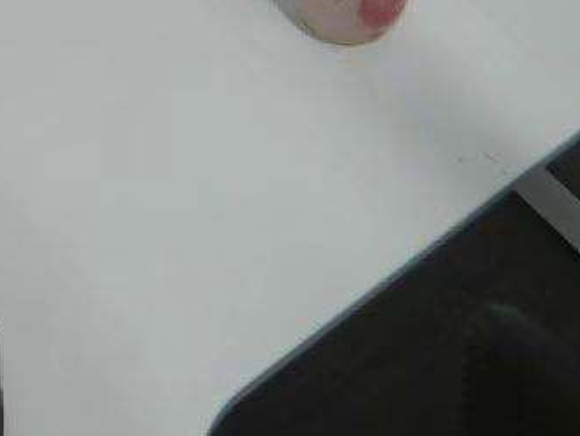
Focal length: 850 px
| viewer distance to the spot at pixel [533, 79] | 43.0 cm |
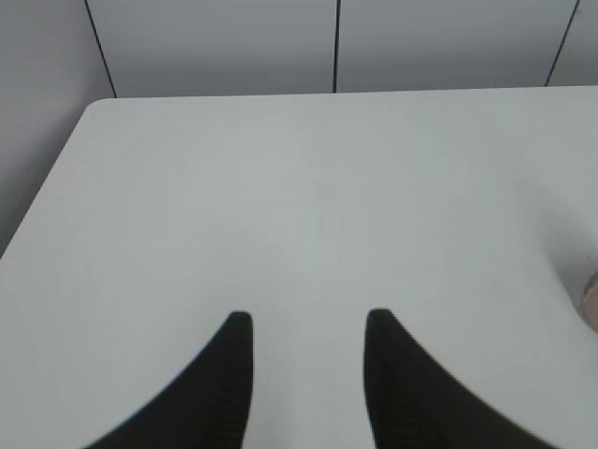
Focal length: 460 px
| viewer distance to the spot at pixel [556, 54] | 75.5 cm |
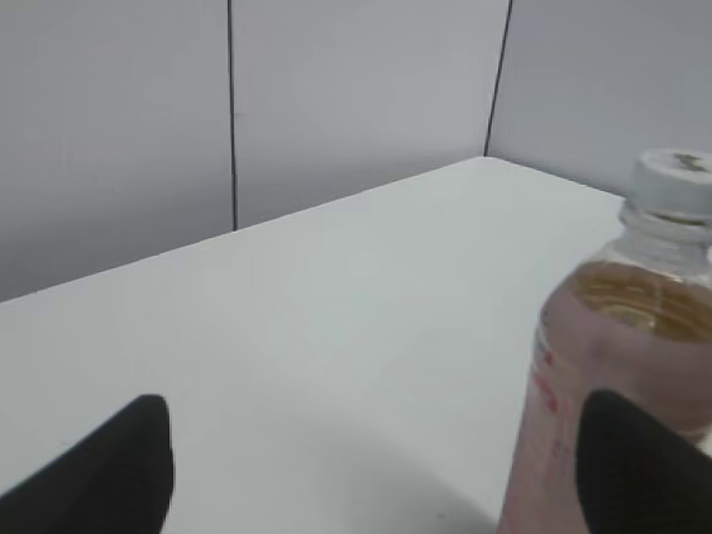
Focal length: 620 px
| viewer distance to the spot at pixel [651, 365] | 18.5 cm |
